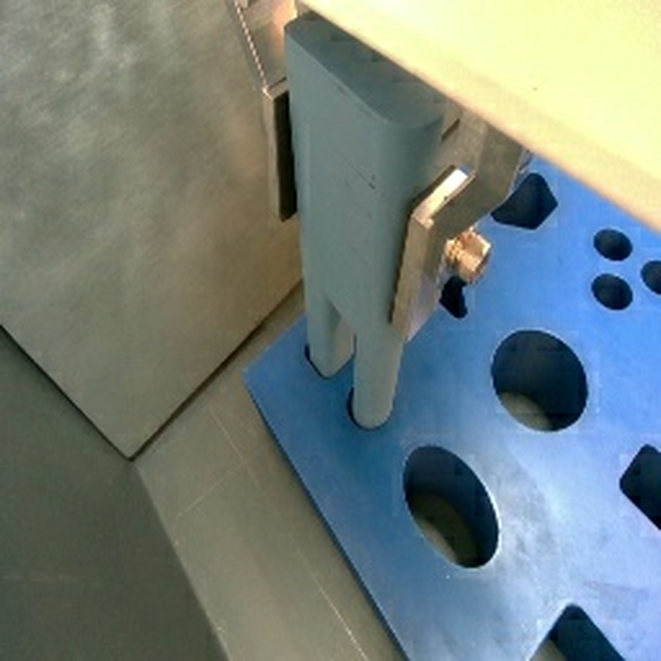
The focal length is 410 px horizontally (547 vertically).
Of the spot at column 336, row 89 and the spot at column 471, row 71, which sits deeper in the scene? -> the spot at column 336, row 89
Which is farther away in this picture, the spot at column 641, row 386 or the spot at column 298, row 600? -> the spot at column 298, row 600
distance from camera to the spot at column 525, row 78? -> 2.4 inches
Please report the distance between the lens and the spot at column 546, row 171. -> 10.0 inches
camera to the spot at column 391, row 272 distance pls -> 5.0 inches
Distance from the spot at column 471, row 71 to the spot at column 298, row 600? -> 8.1 inches
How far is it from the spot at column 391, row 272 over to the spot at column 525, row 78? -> 2.7 inches
